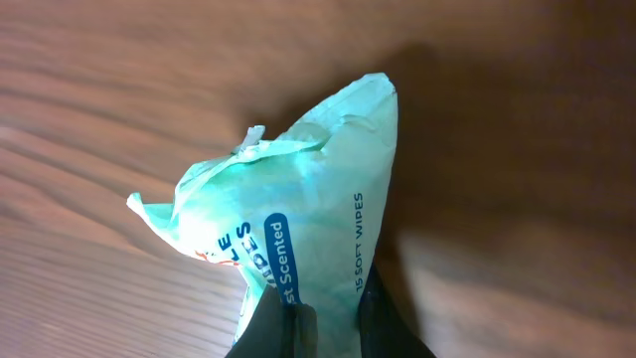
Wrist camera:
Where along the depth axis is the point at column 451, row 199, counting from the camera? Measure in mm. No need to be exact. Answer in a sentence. From where the picture was taken, the point at column 451, row 199 is about 106 mm away.
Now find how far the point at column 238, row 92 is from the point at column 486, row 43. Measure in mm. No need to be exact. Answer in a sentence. Measured in 3D, the distance from the point at column 486, row 43 to the point at column 238, row 92 is 85 mm.
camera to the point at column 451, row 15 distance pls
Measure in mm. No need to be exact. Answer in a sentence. The camera depth at the point at column 451, row 15 is 99 mm.
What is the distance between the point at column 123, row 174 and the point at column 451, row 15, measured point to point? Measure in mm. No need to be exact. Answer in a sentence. A string stretched from the point at column 123, row 174 to the point at column 451, row 15 would measure 142 mm.
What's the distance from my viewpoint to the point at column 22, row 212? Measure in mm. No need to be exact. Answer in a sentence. The point at column 22, row 212 sits 161 mm from the camera.
